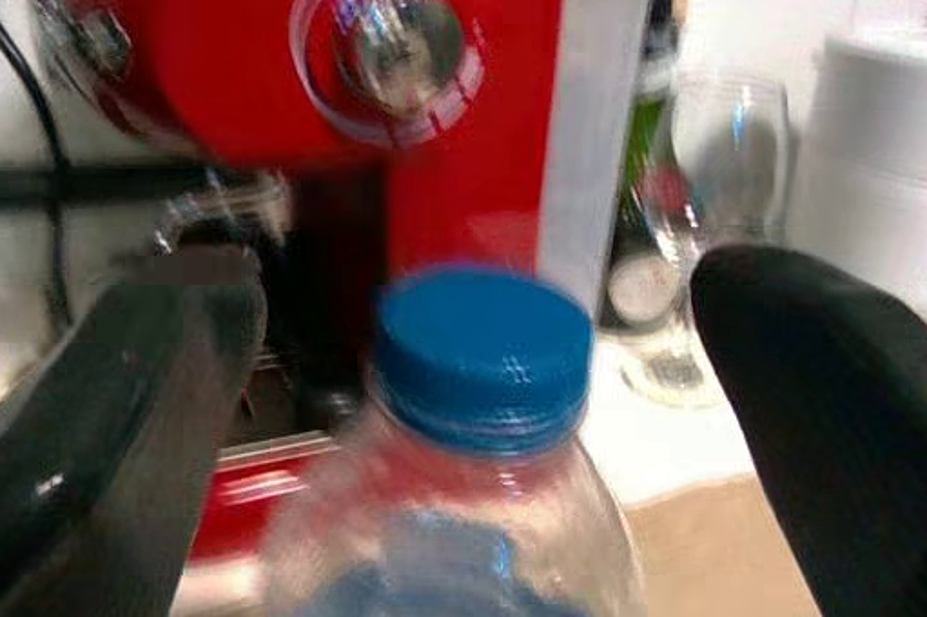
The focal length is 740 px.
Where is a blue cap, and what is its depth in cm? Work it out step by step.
Location: (483, 345)
Edges: (374, 350), (589, 374)
Size in pixels = √((589 − 374)² + (374 − 350)²) = 216 px
Real size ≈ 3.2 cm
Distance from the camera = focal length × real size ÷ size in pixels = 740 × 3.2 ÷ 216 = 11.0 cm
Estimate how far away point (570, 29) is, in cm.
30.2
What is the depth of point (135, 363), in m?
0.06
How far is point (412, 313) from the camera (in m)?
0.11
